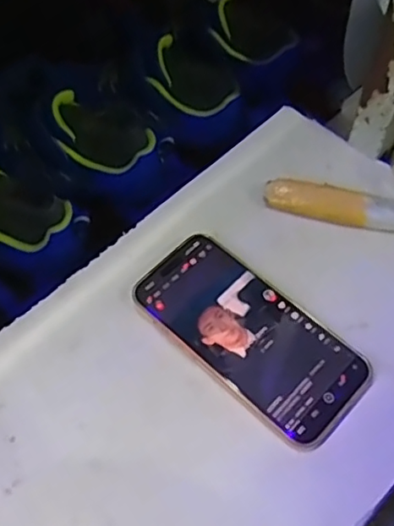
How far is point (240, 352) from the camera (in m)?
0.408
